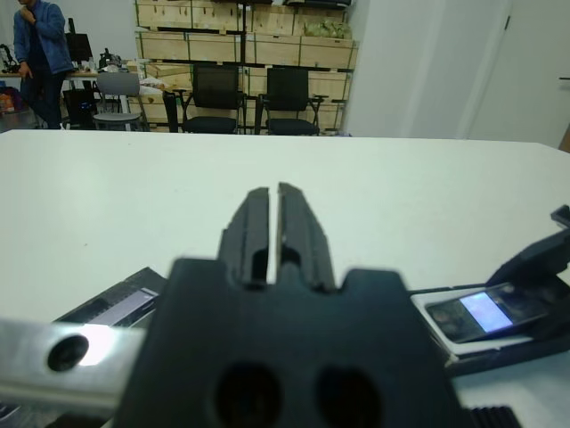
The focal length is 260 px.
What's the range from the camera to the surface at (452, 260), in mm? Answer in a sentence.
The estimated depth of the surface at (452, 260) from the camera is 246 millimetres.
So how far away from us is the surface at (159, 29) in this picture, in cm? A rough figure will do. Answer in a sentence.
The estimated depth of the surface at (159, 29) from the camera is 233 centimetres.
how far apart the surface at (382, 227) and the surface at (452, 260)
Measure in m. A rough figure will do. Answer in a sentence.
The real-world distance between the surface at (382, 227) and the surface at (452, 260) is approximately 0.07 metres.
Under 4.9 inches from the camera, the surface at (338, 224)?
Nope.
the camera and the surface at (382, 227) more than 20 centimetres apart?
Yep.
